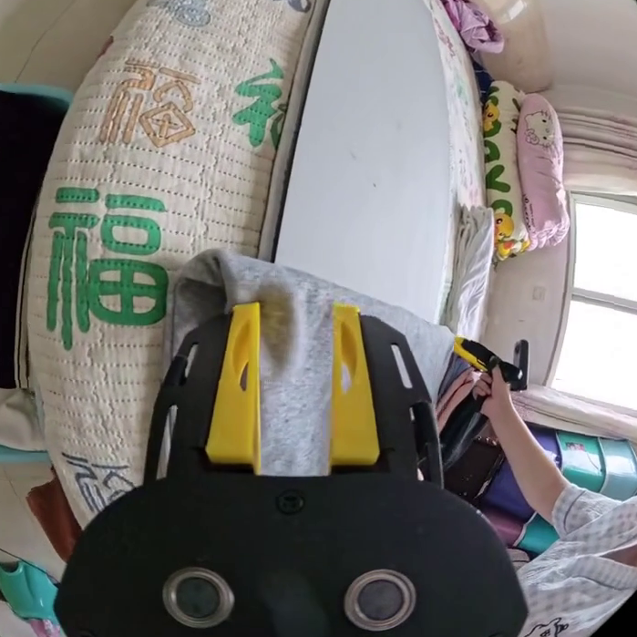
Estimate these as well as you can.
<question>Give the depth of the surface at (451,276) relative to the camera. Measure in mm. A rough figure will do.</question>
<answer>Estimated at 535 millimetres.</answer>
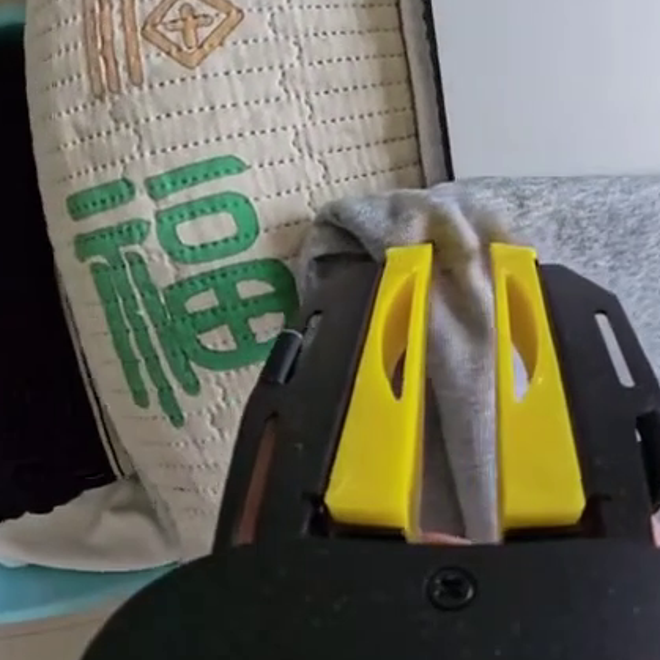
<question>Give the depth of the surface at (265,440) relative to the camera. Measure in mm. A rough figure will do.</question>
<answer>Estimated at 81 millimetres.</answer>
